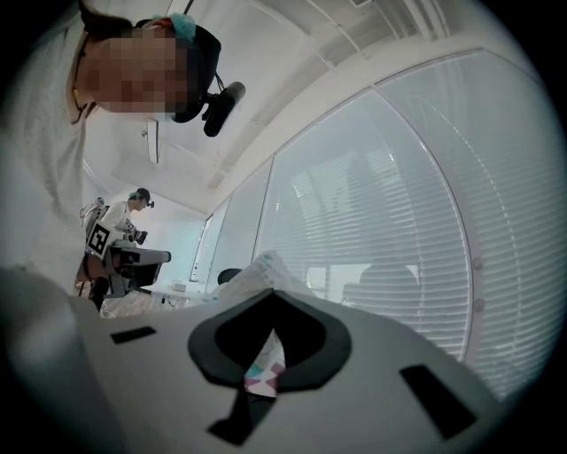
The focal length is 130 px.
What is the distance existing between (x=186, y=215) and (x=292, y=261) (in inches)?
145.92

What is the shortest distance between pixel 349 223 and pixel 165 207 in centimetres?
402.5

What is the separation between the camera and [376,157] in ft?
1.617

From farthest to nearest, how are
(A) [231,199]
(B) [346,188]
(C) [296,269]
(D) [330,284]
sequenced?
(A) [231,199] > (C) [296,269] > (B) [346,188] > (D) [330,284]

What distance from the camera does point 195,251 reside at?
334.9cm

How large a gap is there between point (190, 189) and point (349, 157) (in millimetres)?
4071

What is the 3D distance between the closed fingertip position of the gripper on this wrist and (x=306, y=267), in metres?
0.546

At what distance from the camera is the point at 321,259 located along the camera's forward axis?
0.570 m

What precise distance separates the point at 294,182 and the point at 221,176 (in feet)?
10.066

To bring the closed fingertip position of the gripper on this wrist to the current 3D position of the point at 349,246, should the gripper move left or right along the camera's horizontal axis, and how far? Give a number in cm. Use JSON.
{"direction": "right", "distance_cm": 29.3}

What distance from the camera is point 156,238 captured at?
2654 millimetres

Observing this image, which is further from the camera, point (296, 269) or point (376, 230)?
point (296, 269)

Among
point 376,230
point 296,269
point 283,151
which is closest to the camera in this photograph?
point 376,230

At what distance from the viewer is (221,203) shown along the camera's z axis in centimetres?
254.2

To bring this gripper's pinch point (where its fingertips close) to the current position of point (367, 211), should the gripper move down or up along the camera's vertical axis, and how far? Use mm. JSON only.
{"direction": "up", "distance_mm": 111}

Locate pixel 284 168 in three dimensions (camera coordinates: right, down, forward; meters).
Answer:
(0.060, -0.495, 1.086)

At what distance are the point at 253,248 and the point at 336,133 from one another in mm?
1016

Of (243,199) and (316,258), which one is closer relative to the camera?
(316,258)

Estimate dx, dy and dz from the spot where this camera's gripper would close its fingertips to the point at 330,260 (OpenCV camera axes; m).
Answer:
(0.231, 0.092, 0.425)

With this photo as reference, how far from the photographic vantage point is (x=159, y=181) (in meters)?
2.764

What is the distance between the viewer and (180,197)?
10.427 ft

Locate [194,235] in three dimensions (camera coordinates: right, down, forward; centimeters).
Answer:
(-233.6, 26.8, 339.6)

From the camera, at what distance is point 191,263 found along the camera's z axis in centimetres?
321.9

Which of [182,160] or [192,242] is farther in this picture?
[192,242]

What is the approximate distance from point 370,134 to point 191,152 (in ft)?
11.108

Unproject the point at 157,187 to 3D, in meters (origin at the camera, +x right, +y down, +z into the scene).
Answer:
(-3.166, -1.010, 2.733)

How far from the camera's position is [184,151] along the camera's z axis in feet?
8.073
